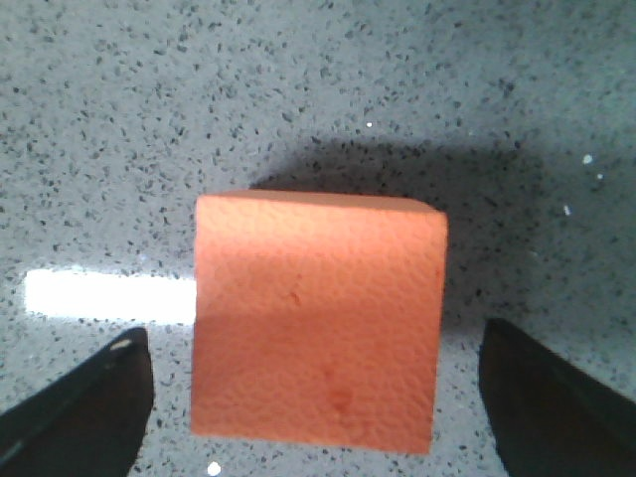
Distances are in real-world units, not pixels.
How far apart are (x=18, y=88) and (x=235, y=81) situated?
0.079 m

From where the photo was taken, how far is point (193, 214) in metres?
0.180

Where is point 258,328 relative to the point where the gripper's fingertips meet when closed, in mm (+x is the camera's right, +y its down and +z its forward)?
(-17, -7, 4)

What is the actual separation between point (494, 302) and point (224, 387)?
10.5cm

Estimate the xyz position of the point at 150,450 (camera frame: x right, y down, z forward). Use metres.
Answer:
(-0.063, 0.086, 0.190)

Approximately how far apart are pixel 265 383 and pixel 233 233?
0.038 metres

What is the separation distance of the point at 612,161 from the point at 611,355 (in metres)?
0.069

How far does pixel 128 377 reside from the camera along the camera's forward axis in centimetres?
9.9

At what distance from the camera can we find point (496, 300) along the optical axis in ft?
0.583

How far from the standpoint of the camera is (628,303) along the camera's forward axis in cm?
17.6

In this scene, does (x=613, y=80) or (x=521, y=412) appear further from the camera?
(x=613, y=80)

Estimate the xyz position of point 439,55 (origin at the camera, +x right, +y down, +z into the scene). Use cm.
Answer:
(4.3, -6.0, 17.1)

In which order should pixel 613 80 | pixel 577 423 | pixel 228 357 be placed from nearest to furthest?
pixel 577 423
pixel 228 357
pixel 613 80

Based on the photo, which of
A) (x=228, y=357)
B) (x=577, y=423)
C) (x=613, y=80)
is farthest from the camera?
(x=613, y=80)

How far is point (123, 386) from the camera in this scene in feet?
0.318

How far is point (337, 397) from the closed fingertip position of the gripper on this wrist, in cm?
1.1

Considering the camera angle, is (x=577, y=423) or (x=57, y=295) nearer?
(x=577, y=423)

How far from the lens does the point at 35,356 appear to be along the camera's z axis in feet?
0.616

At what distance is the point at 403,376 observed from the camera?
11.9 centimetres

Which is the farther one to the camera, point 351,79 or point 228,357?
point 351,79

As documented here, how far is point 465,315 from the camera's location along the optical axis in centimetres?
17.9

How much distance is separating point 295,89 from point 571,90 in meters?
0.095

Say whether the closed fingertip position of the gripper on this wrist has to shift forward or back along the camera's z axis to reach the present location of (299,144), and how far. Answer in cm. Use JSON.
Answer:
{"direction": "forward", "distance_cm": 5.9}

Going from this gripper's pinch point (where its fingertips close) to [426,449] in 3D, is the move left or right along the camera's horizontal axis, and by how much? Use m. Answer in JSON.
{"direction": "right", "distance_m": 0.024}

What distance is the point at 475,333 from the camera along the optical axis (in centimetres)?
17.9

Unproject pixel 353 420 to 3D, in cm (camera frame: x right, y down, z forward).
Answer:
(0.9, 4.8, 12.1)
